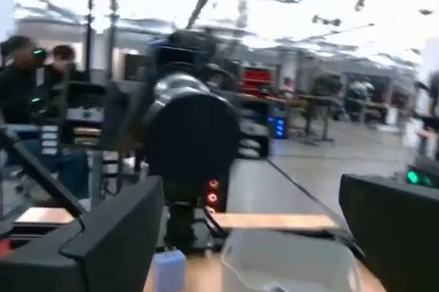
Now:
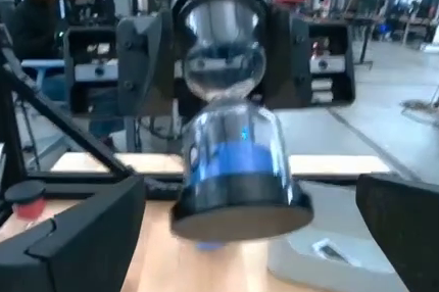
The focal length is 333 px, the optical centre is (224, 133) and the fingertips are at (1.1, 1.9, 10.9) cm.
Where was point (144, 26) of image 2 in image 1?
[127, 87]
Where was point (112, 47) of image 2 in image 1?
[101, 98]
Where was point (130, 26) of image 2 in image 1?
[115, 85]
